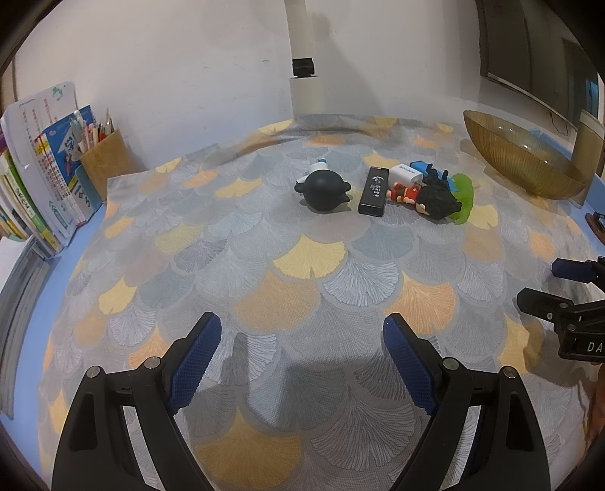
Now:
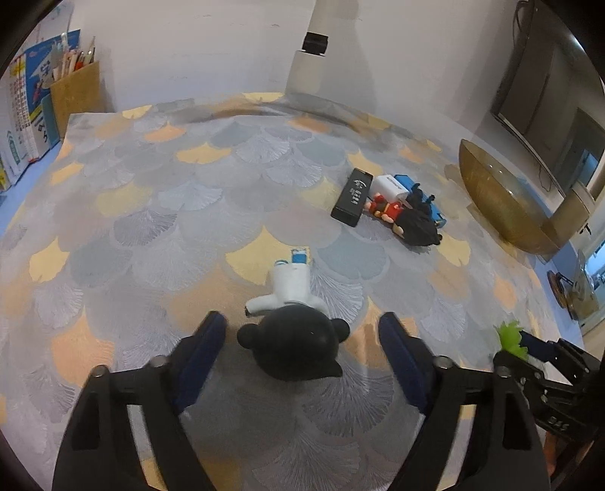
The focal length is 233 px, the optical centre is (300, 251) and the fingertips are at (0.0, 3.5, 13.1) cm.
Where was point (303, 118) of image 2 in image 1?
[317, 136]
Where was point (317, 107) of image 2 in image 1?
[327, 123]
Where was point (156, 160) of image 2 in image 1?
[199, 201]
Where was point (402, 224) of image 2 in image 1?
[423, 201]
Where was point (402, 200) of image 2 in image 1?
[418, 182]
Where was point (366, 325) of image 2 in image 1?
[404, 296]
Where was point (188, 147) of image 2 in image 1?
[224, 185]
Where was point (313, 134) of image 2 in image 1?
[329, 148]
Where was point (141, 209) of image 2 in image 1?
[195, 241]
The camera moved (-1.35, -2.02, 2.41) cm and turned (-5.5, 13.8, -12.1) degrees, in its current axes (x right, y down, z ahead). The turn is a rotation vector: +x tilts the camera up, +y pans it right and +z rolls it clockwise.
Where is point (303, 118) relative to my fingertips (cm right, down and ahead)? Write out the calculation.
In image 1: (317, 136)
Lens distortion: too large to triangulate
Depth by eye ≈ 27.1 cm
Right of the camera ≈ 0.5 cm
Down from the camera ≈ -17.7 cm
Offset = (right, down, depth) - fingertips = (0.5, -17.7, 27.1) - (0.0, 3.5, 13.1) = (0.5, -21.2, 14.0) cm
Is that point where the fingertips would close? no
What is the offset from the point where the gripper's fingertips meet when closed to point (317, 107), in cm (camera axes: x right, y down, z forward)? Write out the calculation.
In image 1: (327, 123)
Lens distortion: too large to triangulate
Depth by eye ≈ 27.0 cm
Right of the camera ≈ 2.4 cm
Down from the camera ≈ -19.4 cm
Offset = (right, down, depth) - fingertips = (2.4, -19.4, 27.0) - (0.0, 3.5, 13.1) = (2.4, -22.9, 13.9) cm
Is that point where the fingertips would close? no
